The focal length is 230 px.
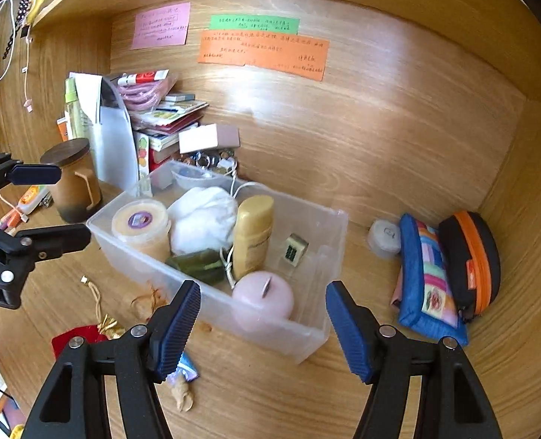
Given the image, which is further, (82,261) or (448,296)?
(82,261)

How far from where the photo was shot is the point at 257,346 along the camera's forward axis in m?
0.203

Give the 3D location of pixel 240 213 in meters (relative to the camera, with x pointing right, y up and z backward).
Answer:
(-0.025, 0.005, -0.191)

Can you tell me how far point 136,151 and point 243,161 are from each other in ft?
0.595

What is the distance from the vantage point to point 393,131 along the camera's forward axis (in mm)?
280

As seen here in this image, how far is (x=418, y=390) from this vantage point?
0.168m

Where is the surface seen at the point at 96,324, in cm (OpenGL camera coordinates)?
(-16.9, -10.2, -16.0)

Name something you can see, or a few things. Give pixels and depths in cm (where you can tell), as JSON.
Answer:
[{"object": "wooden desk", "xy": [265, 408], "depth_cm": 15.5}, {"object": "purple sticker", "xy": [141, 223], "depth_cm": 21.5}, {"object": "orange zip", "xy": [470, 259]}]

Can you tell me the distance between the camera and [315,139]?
1.084 ft

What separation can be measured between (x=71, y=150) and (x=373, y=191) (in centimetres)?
46.0

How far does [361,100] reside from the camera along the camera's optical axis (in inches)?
10.76

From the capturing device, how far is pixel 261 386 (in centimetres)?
17.1

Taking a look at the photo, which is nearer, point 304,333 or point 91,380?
point 91,380

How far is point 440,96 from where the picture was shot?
21.9cm

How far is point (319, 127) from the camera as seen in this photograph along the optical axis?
1.047 feet

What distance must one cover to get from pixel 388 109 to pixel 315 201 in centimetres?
19.5

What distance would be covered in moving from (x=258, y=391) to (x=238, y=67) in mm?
415

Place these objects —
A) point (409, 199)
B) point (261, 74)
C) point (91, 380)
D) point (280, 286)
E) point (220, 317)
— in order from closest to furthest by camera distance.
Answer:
point (91, 380) < point (220, 317) < point (280, 286) < point (261, 74) < point (409, 199)
